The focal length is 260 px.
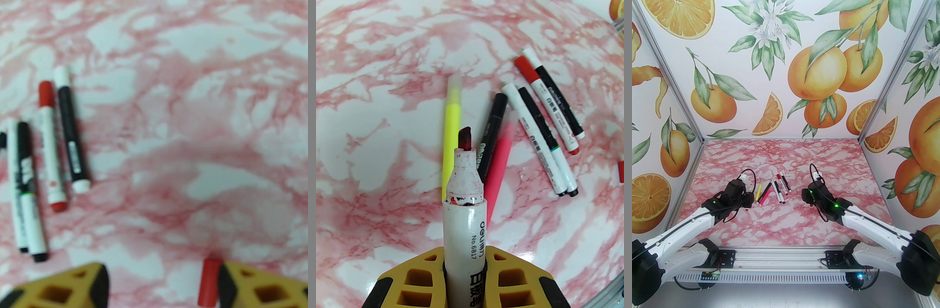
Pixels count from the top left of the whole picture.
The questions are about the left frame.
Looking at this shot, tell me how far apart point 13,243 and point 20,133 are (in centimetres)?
11.4

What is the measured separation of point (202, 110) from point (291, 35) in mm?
145

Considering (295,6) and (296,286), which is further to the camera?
(295,6)

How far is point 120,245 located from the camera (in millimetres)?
197

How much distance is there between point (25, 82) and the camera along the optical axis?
28.0 centimetres

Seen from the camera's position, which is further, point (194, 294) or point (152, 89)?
point (152, 89)

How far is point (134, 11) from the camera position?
28.2cm

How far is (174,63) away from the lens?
0.242 meters

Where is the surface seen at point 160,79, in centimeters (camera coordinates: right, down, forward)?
(0.6, -7.3, 23.9)

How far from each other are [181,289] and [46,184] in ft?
0.509

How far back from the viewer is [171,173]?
20.8cm

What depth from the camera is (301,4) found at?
24.2 cm

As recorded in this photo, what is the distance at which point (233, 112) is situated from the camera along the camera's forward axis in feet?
0.701

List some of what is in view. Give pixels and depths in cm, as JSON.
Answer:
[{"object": "stubby red plastic cap", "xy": [210, 282], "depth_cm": 16.2}]

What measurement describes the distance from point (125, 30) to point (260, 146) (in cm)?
20.0

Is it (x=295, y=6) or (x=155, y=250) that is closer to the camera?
(x=155, y=250)

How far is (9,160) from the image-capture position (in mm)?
231

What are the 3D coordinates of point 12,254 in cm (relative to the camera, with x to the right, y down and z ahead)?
(-14.7, 10.3, 21.2)
